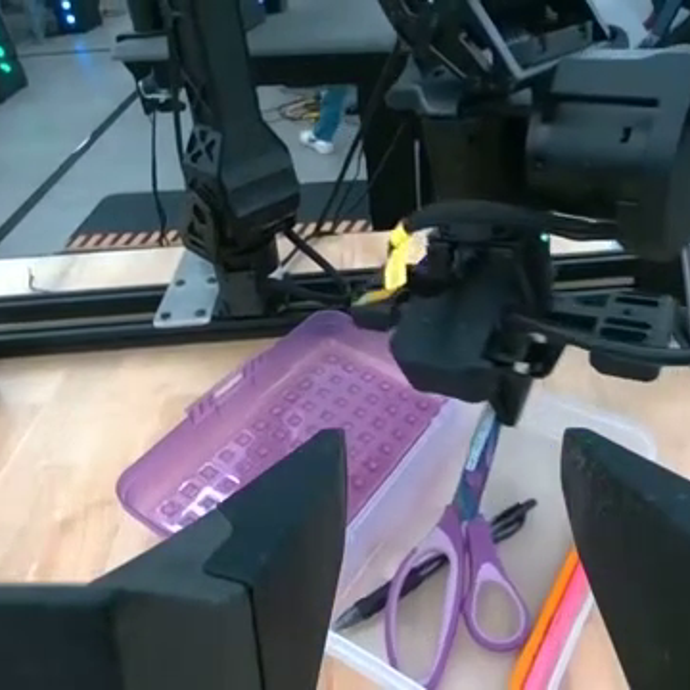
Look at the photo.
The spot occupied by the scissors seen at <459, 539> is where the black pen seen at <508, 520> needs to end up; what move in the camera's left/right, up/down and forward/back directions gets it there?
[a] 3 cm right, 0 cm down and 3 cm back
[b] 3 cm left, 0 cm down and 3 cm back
b
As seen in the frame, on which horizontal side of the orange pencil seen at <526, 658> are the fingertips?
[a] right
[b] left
b
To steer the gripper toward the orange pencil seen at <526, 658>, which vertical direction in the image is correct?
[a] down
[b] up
a
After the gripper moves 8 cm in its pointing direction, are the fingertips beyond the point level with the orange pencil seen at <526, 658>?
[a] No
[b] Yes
a
